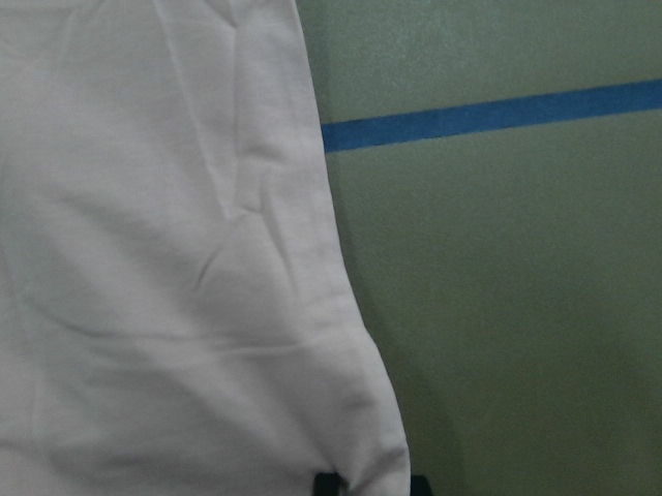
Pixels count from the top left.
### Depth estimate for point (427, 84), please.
Around 16.1 cm.

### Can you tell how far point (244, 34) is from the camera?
Around 15.8 cm.

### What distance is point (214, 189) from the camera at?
Around 15.4 cm.

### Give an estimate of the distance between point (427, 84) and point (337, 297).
Around 7.8 cm.

